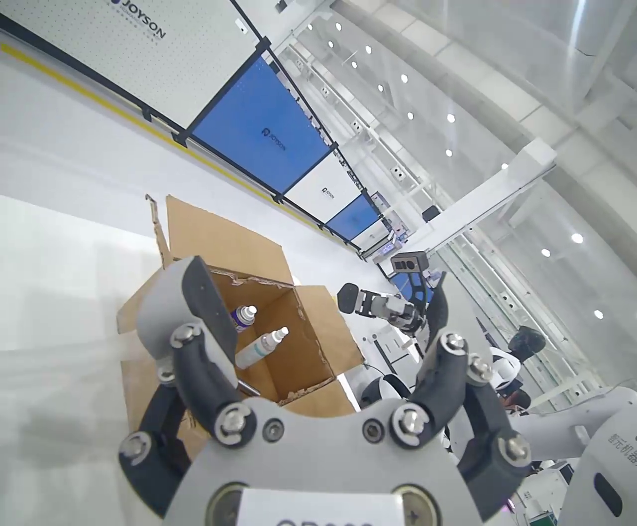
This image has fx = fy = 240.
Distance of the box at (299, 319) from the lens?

0.55 m.

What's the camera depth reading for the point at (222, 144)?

2.34 m.

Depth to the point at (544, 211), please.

6.68 m.

